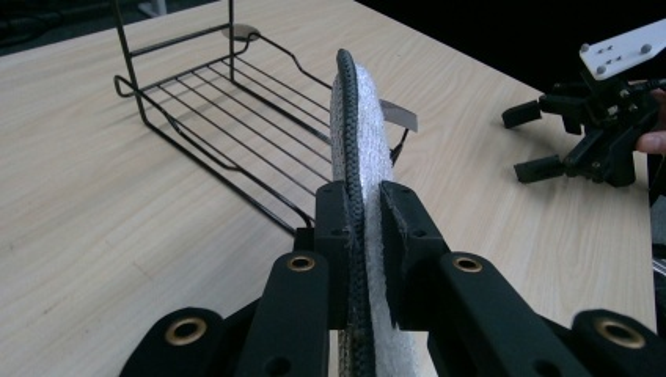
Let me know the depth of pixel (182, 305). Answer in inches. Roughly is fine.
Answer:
About 8 in.
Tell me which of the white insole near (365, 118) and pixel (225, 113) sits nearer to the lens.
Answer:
The white insole near (365, 118).
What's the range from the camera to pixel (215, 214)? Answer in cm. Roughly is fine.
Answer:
About 26 cm.
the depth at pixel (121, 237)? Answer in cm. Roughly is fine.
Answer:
About 23 cm.
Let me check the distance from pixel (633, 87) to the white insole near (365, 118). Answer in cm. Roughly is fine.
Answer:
About 30 cm.
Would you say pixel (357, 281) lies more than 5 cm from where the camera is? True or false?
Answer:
True.
